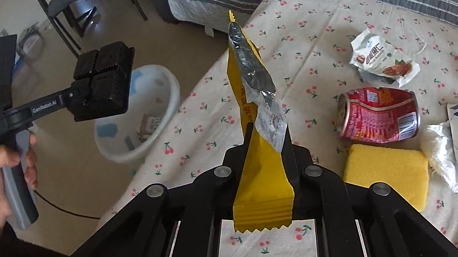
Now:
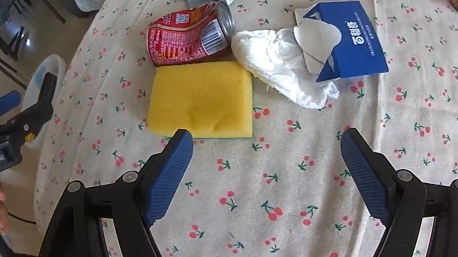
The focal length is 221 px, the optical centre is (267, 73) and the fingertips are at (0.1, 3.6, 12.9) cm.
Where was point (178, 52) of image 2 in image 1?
[374, 133]
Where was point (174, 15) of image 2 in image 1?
[365, 91]
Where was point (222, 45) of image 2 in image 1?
[411, 135]
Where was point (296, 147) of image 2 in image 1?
[438, 220]
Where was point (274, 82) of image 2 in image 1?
[445, 173]
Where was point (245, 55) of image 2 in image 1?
[435, 151]
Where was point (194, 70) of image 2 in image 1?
[389, 155]
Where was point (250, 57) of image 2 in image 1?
[438, 153]
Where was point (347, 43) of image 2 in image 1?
out of view
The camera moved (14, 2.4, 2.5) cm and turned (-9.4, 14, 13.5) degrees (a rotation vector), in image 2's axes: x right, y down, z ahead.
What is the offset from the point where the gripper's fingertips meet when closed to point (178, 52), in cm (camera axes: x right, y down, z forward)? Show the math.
In image 1: (374, 133)
Lens distortion: too large to triangulate
Estimated depth ≈ 18.8 cm
Right of the camera ≈ -8.0 cm
Down from the camera ≈ -1.9 cm
Offset = (right, down, depth) − fingertips = (-8.0, -1.9, 18.8) − (0.1, 3.6, 12.9) = (-8.1, -5.5, 5.9) cm
Between the fingers? no
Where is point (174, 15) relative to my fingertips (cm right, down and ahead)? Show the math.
In image 1: (365, 91)
Lens distortion: too large to triangulate
Estimated depth ≈ 20.6 cm
Right of the camera ≈ -9.5 cm
Down from the camera ≈ -5.9 cm
Offset = (right, down, depth) − fingertips = (-9.5, -5.9, 20.6) − (0.1, 3.6, 12.9) = (-9.6, -9.5, 7.7) cm
Between the fingers? no
